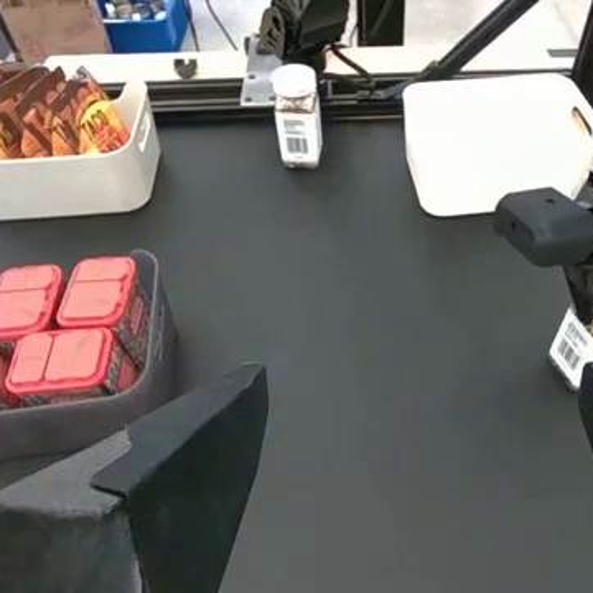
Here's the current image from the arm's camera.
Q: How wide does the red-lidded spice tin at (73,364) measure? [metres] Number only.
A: 0.050
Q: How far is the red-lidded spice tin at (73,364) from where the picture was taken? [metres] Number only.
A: 0.365
